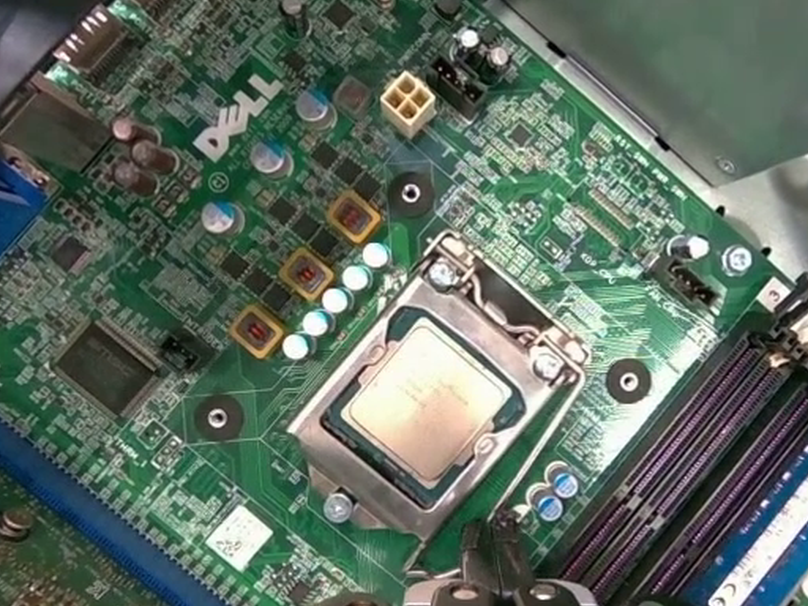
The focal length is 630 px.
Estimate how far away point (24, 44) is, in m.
0.106
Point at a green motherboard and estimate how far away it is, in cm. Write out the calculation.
Pixel: (559, 201)
Edges: (60, 63), (572, 518)
Apparent size = √((572 - 60)² + (518 - 63)²) = 685 px
Real size ≈ 17.7 cm
Distance = focal length × real size / apparent size = 630 × 17.7 / 685 = 16.3 cm
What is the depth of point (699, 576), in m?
0.157
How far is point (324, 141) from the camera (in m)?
0.163
